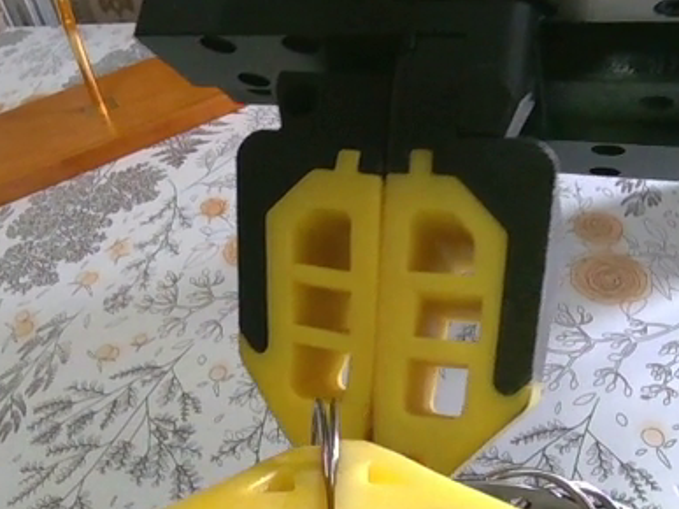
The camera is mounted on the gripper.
Prompt: how far apart the spot at pixel (420, 262) and the spot at pixel (593, 232)
Measure in millimeters.
Response: 310 mm

Prompt: how far apart the spot at pixel (199, 374) and the spot at pixel (157, 218)
Measure in millimeters.
Response: 146 mm

Prompt: how far apart the spot at pixel (181, 253) and the spot at pixel (113, 248)
Measure in millimeters.
Response: 49 mm

Prompt: Ranking the spot at pixel (181, 253) and the spot at pixel (199, 374) by distance from the camera, which comes out farther?
Response: The spot at pixel (181, 253)

Prompt: Quick one: depth of the spot at pixel (279, 444)? Measure in millimeters.
Response: 312 mm

Prompt: How far off is the spot at pixel (113, 248) from whoever took this picture? Measure in millimeters.
Response: 437 mm

Prompt: Estimate the distance from the camera to the spot at pixel (420, 262). Measure in millimeters.
Response: 111 mm

Prompt: Hey, which is nearer the camera, the spot at pixel (157, 218) or the spot at pixel (593, 232)?
Response: The spot at pixel (593, 232)

